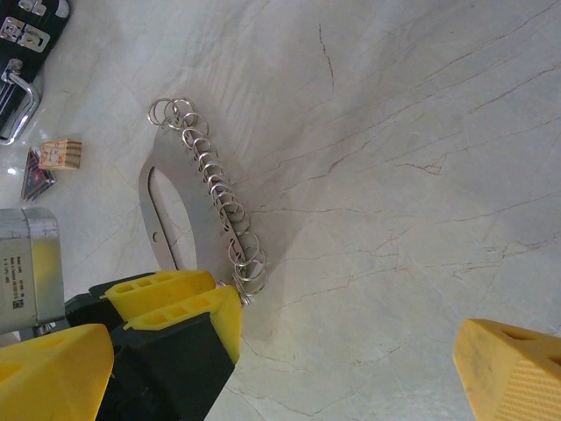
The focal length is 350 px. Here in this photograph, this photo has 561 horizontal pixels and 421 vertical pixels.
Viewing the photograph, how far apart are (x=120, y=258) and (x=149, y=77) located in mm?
160

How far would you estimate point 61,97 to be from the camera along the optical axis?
1.272 ft

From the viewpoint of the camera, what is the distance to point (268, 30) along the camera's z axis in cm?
23.0

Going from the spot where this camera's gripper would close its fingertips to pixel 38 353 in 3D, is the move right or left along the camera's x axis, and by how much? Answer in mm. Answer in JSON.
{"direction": "left", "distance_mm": 54}

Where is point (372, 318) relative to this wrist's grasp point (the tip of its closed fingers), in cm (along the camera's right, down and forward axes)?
(4.9, 2.0, 8.5)

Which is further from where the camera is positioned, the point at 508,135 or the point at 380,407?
the point at 380,407

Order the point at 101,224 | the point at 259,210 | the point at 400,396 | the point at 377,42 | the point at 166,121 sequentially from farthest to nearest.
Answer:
the point at 101,224 → the point at 166,121 → the point at 259,210 → the point at 377,42 → the point at 400,396

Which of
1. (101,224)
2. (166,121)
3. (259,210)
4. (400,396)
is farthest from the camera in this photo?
(101,224)

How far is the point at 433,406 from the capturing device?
0.159 metres

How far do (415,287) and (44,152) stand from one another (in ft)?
1.282

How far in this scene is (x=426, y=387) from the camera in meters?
0.162

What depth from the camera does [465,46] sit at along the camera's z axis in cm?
16.4

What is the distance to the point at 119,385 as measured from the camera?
0.142 meters

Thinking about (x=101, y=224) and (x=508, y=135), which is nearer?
(x=508, y=135)

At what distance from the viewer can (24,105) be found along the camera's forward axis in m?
0.427

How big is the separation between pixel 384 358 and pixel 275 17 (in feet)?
0.713

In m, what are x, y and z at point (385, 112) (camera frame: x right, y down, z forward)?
(0.058, -0.053, 0.183)

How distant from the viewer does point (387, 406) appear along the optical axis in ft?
0.559

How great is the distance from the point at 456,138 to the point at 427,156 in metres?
0.015

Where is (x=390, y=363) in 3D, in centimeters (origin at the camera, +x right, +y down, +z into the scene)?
(5.7, 7.6, 17.2)

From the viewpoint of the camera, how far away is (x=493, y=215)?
0.500 ft

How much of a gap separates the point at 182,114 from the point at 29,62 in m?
0.274

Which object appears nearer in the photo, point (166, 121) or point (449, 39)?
point (449, 39)

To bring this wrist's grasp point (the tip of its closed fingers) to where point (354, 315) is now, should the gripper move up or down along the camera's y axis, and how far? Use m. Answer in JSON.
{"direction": "down", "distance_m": 0.020}

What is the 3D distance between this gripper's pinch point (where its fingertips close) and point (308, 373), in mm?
119

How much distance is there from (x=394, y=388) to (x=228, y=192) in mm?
153

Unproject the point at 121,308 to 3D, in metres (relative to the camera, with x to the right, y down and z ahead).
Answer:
(-0.084, 0.052, 0.186)
